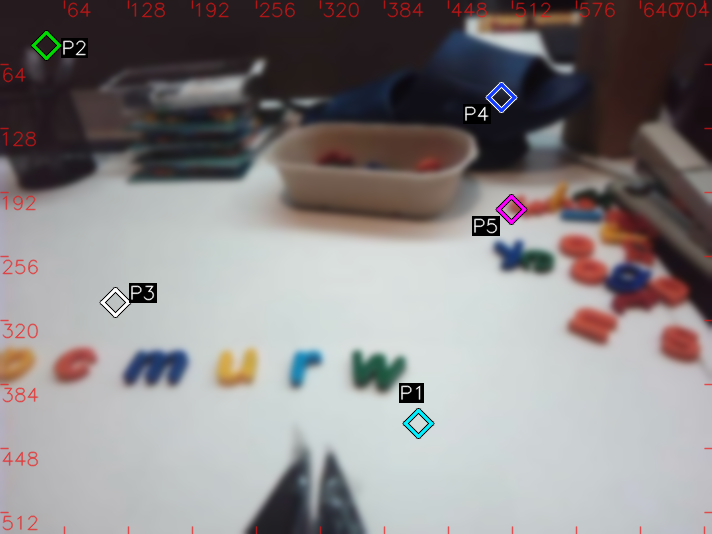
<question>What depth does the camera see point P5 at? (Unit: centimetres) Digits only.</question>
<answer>44.5</answer>
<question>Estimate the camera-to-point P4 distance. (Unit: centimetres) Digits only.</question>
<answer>47.1</answer>
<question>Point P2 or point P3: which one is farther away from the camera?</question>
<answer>point P2</answer>
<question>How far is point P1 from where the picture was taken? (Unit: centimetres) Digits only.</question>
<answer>26.4</answer>
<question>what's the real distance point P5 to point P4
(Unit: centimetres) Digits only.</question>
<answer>11.0</answer>
